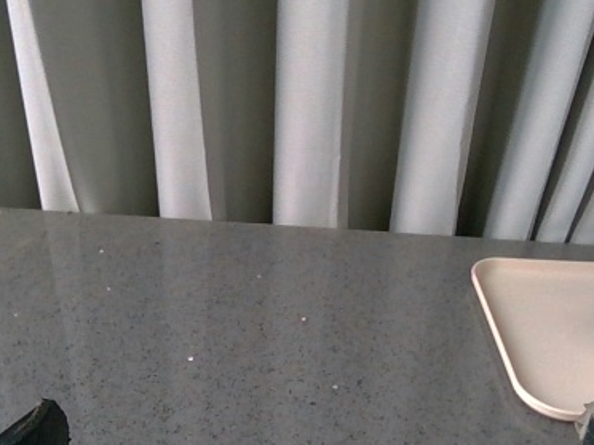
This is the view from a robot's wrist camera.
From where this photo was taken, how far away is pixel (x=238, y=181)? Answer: Approximately 0.72 m.
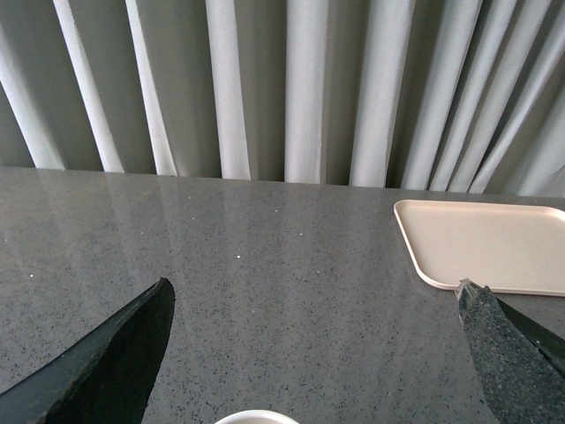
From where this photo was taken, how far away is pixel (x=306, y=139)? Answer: Approximately 0.65 m.
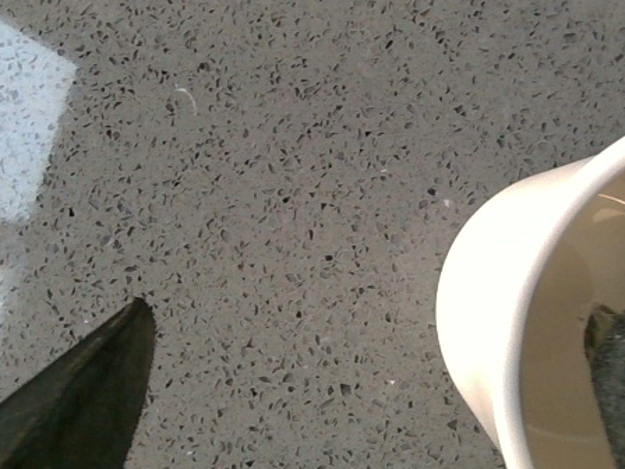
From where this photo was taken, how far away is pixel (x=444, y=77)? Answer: Approximately 0.17 m.
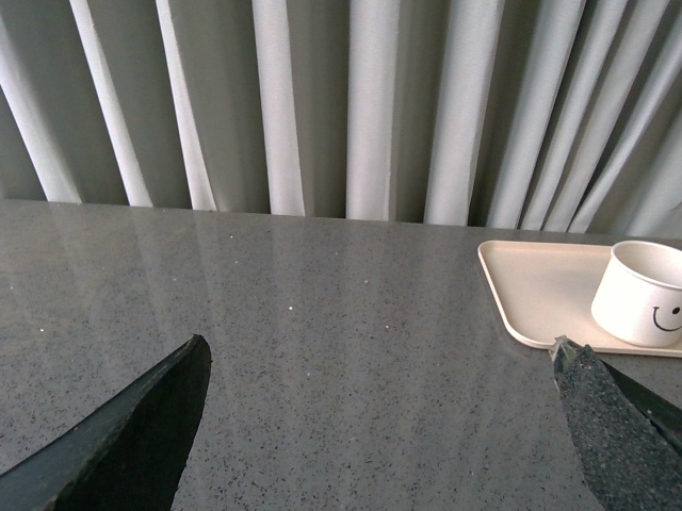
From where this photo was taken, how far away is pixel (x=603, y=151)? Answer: Approximately 0.62 m.
